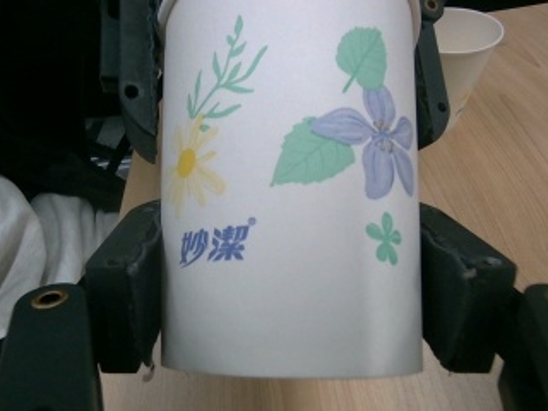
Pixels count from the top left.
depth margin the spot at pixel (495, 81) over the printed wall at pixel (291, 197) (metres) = 0.300
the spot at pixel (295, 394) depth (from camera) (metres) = 0.201
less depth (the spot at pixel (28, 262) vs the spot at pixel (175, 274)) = spot at pixel (175, 274)
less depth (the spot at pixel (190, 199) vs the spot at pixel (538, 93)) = spot at pixel (190, 199)
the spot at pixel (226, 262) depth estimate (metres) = 0.068
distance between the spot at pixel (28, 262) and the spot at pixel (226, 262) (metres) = 0.236
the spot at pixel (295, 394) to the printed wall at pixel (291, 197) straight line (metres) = 0.170
